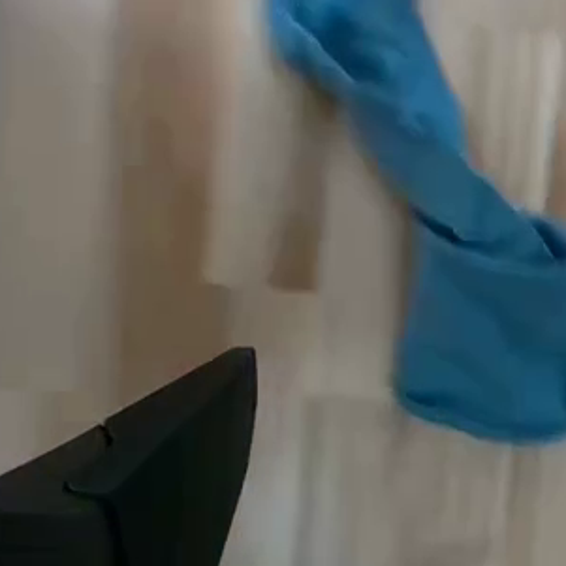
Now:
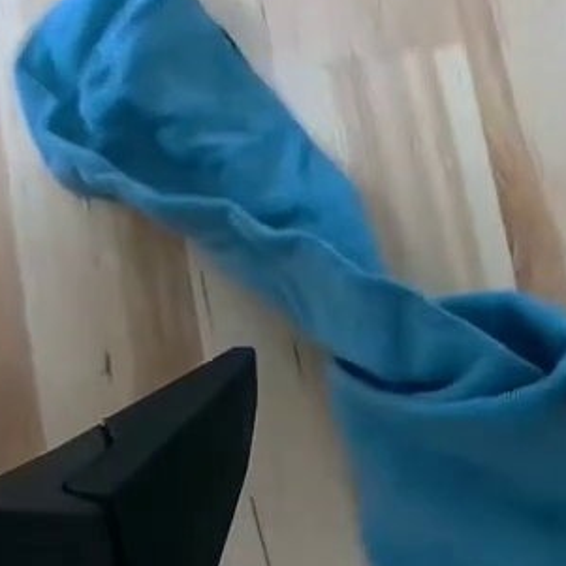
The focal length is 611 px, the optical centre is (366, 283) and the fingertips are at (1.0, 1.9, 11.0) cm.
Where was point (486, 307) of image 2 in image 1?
[528, 215]
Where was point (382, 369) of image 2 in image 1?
[461, 230]
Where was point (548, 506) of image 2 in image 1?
[535, 350]
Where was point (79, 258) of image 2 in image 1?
[270, 109]
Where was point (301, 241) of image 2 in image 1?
[432, 137]
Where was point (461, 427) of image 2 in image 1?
[501, 280]
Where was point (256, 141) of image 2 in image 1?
[409, 63]
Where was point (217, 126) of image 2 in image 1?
[391, 46]
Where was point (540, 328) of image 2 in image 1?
[558, 237]
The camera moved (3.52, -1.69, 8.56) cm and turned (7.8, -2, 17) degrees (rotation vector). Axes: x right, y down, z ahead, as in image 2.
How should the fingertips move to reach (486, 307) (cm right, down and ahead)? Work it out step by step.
Same point in image 1: (528, 215)
Lens distortion: small
Corrected for the turn = (528, 215) rotated by (-7.8, 2, -17) degrees = (534, 250)
Shift in y = 250 - 307 = -57 px
Pixels from centre = 250 - 283 = -33 px
Depth = (focal length * move down - pixels from centre * move ahead) / shift = (611 * (-1.69) - (-33) * 8.56) / (-57) = (-1032.59 - (-282.48)) / (-57) = -750.11 / (-57) = 13.2 cm
Right of the camera = (x - centre x) * depth / focal length = (486 - 366) * 13.2 / 611 = 2.6 cm
Down from the camera = (y - centre y) * depth / focal length = (307 - 283) * 13.2 / 611 = 0.5 cm
Offset = (right, down, depth) - fingertips = (2.6, 0.5, 13.2) - (1.0, 1.9, 11.0) = (1.6, -1.4, 2.2) cm
Would closing now pinch that exact spot? no
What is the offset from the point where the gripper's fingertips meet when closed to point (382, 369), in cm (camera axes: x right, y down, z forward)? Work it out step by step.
Same point in image 1: (461, 230)
Lens distortion: small
Corrected for the turn = (461, 230) rotated by (-7.8, 2, -17) degrees = (475, 283)
Shift in x = 475 - 382 = 93 px
Pixels from centre = 475 - 366 = 109 px
Depth = (focal length * move right - pixels from centre * move ahead) / shift = (611 * 3.52 - 109 * 8.56) / 93 = (2150.72 - 933.04) / 93 = 1217.68 / 93 = 13.1 cm
Right of the camera = (x - centre x) * depth / focal length = (382 - 366) * 13.1 / 611 = 0.3 cm
Down from the camera = (y - centre y) * depth / focal length = (369 - 283) * 13.1 / 611 = 1.8 cm
Offset = (right, down, depth) - fingertips = (0.3, 1.8, 13.1) - (1.0, 1.9, 11.0) = (-0.7, -0.1, 2.1) cm
Would closing now pinch that exact spot? no
